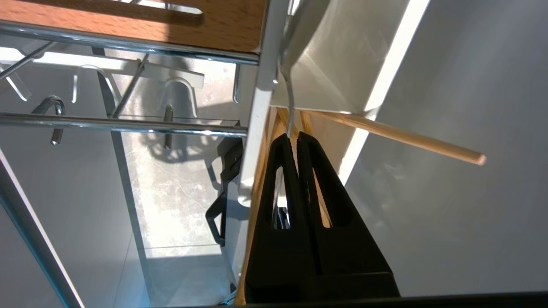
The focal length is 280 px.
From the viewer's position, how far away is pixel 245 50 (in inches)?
5.53

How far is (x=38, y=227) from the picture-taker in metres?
0.43

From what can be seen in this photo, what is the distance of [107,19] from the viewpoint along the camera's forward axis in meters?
0.12

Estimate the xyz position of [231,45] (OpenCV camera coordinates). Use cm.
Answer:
(-2.1, -5.6, 13.8)

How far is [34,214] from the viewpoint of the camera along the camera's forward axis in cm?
41.9

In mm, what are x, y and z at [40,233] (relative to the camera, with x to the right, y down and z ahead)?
(-367, 119, 435)

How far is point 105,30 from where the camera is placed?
12.7cm

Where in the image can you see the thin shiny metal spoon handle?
(290, 112)

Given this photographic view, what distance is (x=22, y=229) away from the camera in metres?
0.40

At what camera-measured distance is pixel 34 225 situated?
0.42m

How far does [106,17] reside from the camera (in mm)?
123
